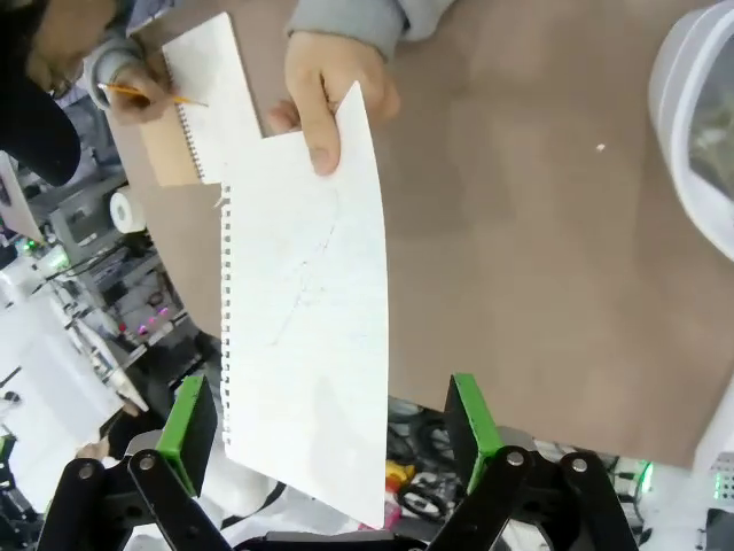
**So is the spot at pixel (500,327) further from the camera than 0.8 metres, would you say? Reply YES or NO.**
NO.

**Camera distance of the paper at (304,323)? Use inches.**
Approximately 8.8 inches.

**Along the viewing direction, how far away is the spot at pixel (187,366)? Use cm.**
Approximately 279.9 centimetres.

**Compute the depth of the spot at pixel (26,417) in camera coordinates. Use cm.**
Approximately 192.2 centimetres.

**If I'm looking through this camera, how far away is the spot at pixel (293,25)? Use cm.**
Approximately 22.4 centimetres.

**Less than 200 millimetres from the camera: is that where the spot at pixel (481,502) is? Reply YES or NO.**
YES.

